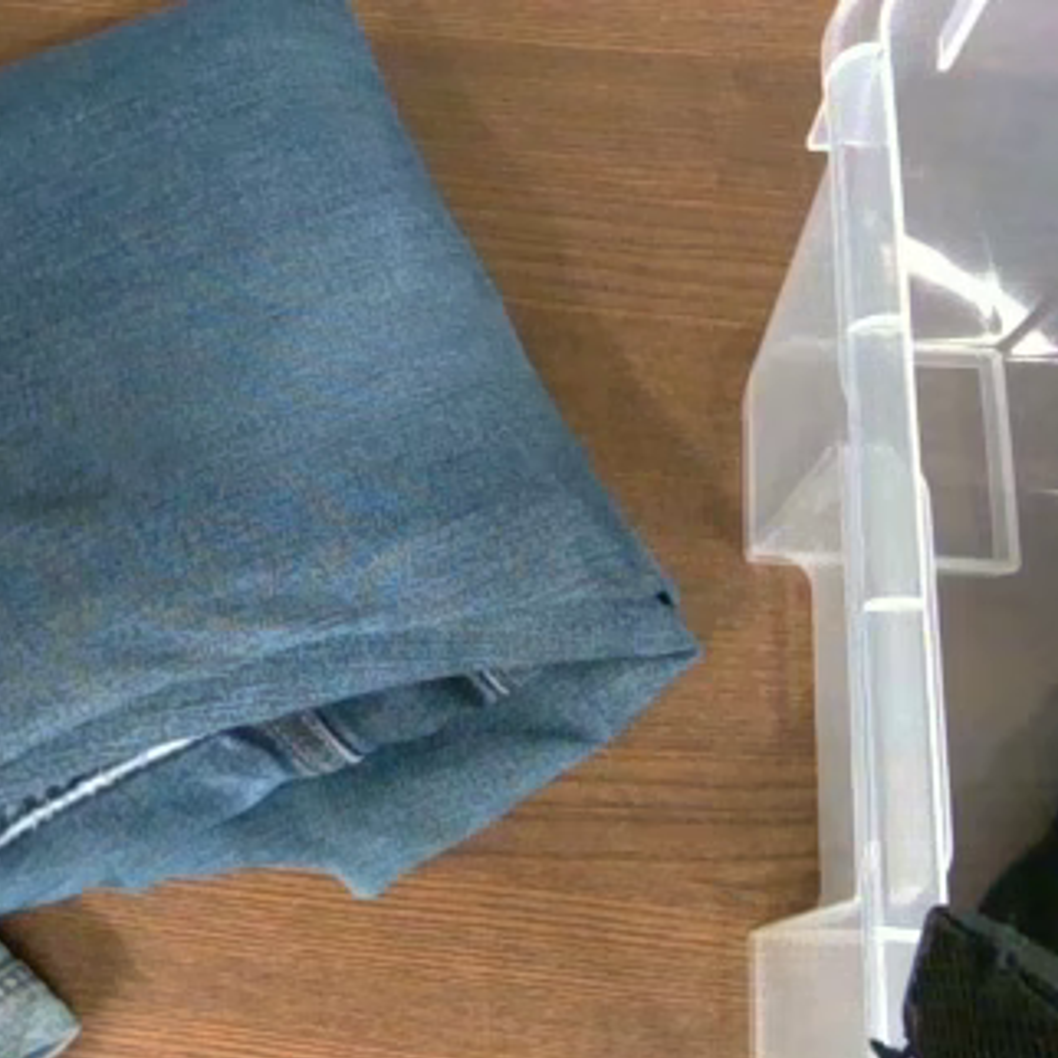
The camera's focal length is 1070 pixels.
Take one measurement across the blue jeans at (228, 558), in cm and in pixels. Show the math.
Actual size ≈ 25.4 cm
Endpoints: (25, 64), (366, 893)
Apparent size = √((366 - 25)² + (893 - 64)²) = 896 px
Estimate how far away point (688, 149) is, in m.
0.36
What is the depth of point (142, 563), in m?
0.26
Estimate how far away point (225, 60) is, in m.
0.31
